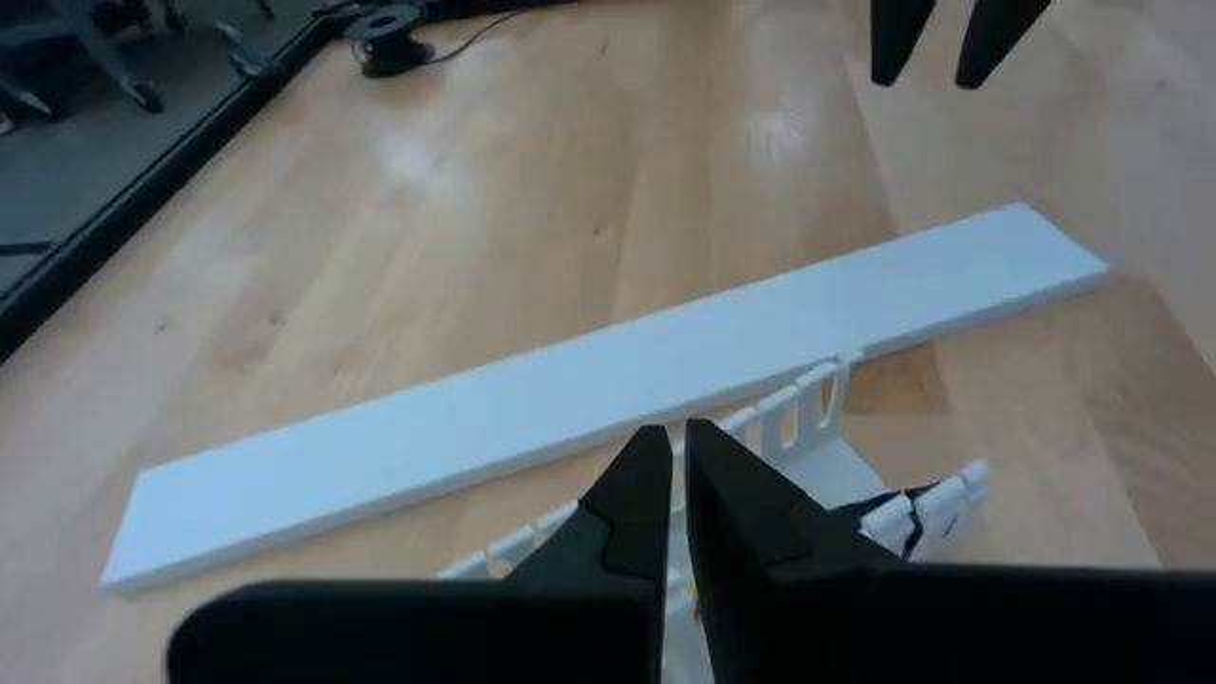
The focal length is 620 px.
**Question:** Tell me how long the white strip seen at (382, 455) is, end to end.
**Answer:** About 39.1 cm

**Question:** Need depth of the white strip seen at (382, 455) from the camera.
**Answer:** About 23.2 cm

